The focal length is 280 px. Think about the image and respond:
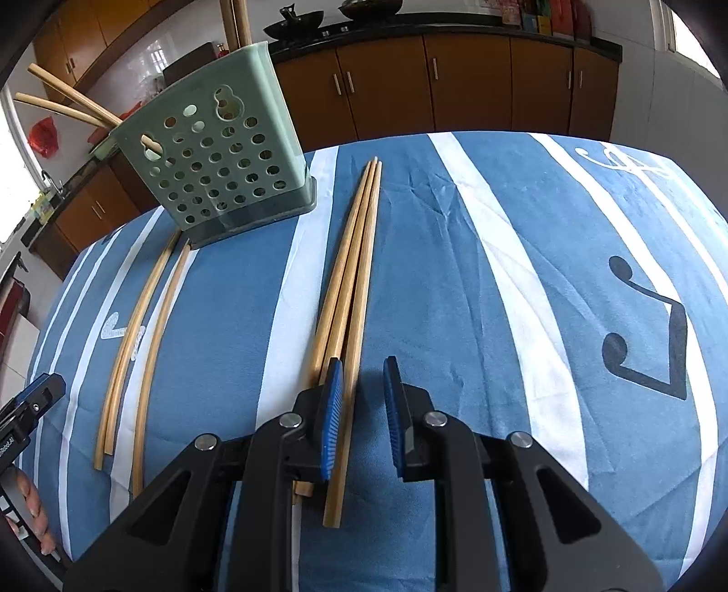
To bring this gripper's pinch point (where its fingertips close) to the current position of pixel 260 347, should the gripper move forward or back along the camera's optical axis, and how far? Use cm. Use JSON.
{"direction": "forward", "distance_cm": 2.4}

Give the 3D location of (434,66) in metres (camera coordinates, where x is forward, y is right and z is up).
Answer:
(0.892, 0.308, 0.998)

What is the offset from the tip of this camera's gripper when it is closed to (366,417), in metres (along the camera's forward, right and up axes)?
(-0.010, 0.000, -0.018)

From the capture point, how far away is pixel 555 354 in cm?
11.5

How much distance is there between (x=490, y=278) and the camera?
151 millimetres

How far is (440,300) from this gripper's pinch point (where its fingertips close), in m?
0.056

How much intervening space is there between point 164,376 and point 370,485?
152 mm

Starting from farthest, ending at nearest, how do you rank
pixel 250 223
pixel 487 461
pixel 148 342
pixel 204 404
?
pixel 250 223 > pixel 148 342 > pixel 204 404 > pixel 487 461

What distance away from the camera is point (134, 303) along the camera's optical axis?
0.686ft

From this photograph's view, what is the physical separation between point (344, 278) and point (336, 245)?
0.114 ft

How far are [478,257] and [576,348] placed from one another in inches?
3.14

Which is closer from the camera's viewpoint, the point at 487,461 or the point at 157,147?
the point at 487,461

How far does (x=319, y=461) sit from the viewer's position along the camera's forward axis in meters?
0.062

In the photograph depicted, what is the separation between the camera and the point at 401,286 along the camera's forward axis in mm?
159

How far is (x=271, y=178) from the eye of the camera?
194mm

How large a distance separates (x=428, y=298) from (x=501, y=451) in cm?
9.7

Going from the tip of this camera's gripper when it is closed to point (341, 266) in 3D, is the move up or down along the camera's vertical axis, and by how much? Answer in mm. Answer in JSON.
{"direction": "up", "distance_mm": 55}

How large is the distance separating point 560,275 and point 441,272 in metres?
0.077

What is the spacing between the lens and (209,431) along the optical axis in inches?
4.95

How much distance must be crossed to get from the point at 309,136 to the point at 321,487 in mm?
1399

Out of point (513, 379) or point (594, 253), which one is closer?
point (513, 379)

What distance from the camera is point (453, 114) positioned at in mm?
1084

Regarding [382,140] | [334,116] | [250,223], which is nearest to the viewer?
[250,223]

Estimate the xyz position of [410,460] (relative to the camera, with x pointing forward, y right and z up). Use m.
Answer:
(0.063, 0.012, -0.042)

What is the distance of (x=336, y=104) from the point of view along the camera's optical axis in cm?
105.4

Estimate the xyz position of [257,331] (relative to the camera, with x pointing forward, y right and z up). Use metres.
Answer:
(0.160, -0.064, -0.021)

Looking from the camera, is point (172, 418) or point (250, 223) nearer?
point (172, 418)
